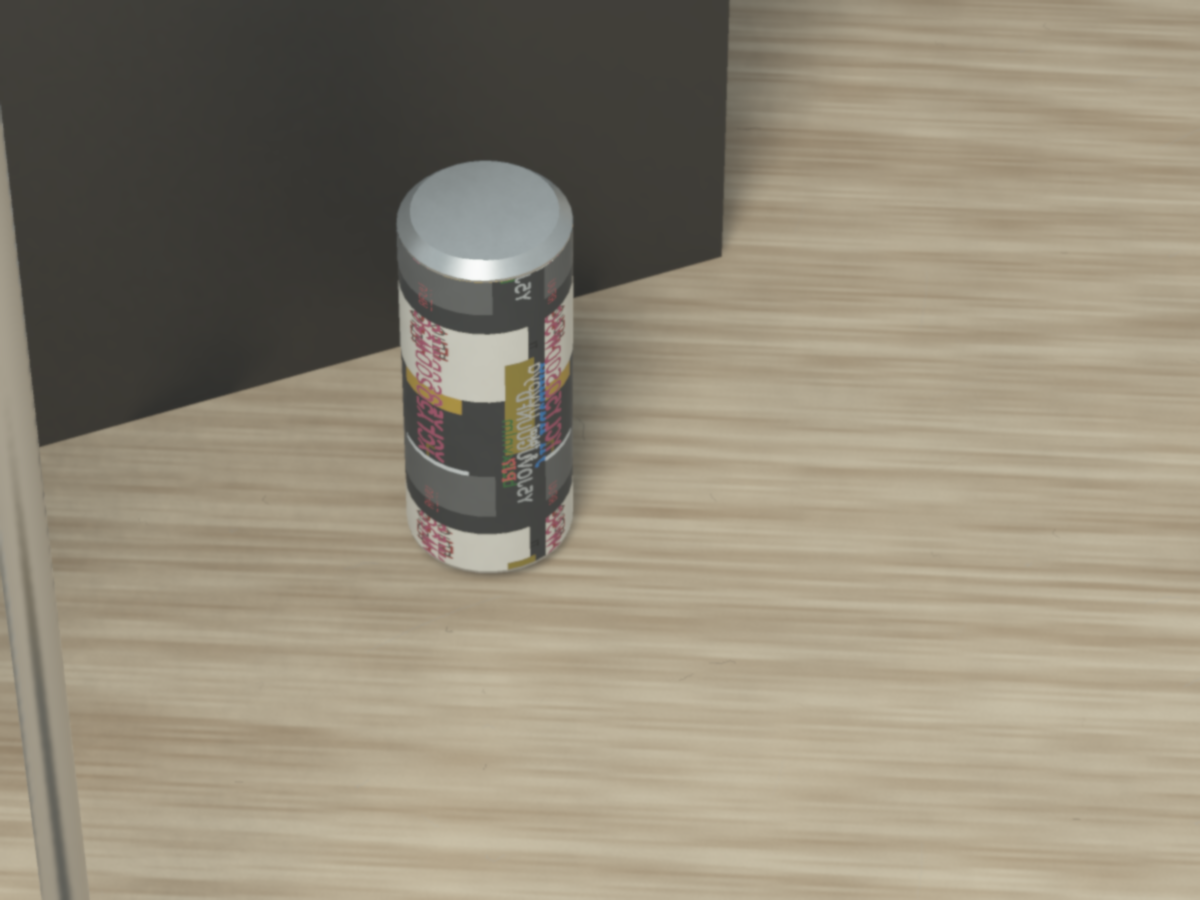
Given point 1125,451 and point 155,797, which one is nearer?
point 155,797

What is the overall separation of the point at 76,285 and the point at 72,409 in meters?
0.05

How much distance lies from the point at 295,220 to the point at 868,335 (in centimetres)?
20.1

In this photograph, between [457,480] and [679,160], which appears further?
[679,160]

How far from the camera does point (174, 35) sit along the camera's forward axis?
1435 mm

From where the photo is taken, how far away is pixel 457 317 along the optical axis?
140.8 cm

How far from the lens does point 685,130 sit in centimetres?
154.9

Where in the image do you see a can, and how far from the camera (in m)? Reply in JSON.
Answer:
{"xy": [487, 365], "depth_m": 1.421}

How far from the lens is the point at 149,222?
148.3 centimetres

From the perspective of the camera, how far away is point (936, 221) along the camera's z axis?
5.281ft

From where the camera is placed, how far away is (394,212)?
152.2cm

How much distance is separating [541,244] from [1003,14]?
1.126 feet

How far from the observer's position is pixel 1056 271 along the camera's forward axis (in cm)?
159.2

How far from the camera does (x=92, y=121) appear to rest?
1.45 metres

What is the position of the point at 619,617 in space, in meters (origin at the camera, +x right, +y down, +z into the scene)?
(0.006, 0.053, 1.477)

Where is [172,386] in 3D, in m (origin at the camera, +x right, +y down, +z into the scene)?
(-0.140, -0.021, 1.535)

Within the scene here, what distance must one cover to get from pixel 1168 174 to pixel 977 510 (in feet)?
0.59
